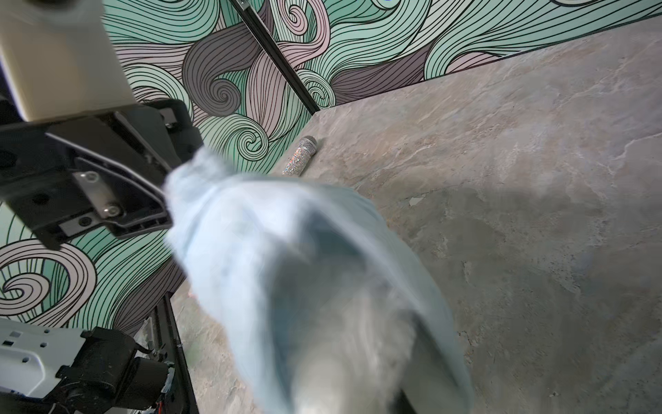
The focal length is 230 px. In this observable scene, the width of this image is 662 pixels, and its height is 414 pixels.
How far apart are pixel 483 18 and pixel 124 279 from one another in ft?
3.203

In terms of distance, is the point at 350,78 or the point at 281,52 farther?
the point at 281,52

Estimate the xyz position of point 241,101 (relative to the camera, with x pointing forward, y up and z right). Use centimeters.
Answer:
(73.5, 30.2, -31.4)

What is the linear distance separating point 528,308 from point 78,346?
56.2cm

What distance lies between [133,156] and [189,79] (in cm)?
67.9

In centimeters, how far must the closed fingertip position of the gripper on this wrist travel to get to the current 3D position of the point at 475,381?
17.3

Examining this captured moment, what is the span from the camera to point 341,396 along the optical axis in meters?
0.060

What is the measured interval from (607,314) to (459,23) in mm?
498

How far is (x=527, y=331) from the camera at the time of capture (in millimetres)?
193

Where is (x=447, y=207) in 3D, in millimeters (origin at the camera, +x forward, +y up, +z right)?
(305, -5, 139)

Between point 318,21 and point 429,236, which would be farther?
point 318,21

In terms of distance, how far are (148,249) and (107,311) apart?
15.8 cm

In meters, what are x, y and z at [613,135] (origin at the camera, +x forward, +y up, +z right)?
(0.244, 0.068, 0.286)

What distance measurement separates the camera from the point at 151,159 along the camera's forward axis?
0.124 m

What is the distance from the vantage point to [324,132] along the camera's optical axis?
68.9cm

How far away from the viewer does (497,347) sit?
0.198 metres

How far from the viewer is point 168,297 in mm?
639

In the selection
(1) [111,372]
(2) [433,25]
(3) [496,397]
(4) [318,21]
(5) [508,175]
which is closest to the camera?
(3) [496,397]

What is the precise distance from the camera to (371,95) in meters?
0.703

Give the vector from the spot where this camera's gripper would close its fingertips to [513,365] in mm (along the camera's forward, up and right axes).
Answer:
(91, -71, 139)

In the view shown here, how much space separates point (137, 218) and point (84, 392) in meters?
0.370

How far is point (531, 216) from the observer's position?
24.3cm

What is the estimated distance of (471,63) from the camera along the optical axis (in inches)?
19.27

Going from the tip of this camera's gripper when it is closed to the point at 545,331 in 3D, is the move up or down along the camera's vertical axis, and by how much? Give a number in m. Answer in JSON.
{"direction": "down", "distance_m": 0.046}

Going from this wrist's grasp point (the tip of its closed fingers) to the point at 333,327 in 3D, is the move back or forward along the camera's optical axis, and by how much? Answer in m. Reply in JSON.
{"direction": "back", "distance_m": 0.021}

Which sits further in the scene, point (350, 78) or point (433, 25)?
point (350, 78)

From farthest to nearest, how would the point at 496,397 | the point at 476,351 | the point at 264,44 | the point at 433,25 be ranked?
the point at 264,44, the point at 433,25, the point at 476,351, the point at 496,397
